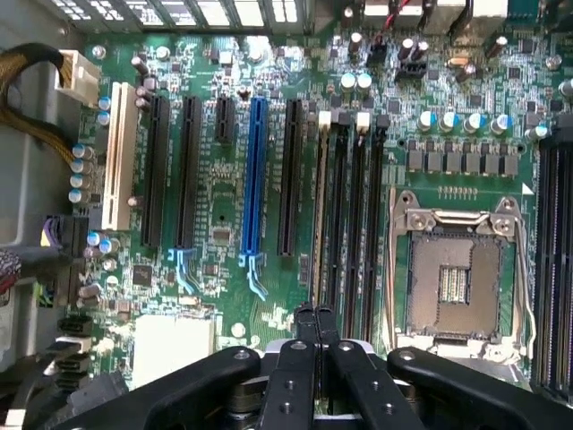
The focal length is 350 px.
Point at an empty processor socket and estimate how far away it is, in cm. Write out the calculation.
Position in the image: (457, 274)
Opposite edges: (450, 338), (457, 235)
Span in pixels = √((457 - 450)² + (338 - 235)²) = 103 px
Real span ≈ 5.8 cm
Depth = focal length · real span / span in pixels = 350 · 5.8 / 103 = 19.7 cm
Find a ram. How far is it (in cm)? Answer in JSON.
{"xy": [320, 210], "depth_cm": 20.4}
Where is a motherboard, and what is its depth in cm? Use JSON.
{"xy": [216, 196], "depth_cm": 21.3}
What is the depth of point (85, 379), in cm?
21.3
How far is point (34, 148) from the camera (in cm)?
19.6
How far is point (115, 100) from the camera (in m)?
0.203
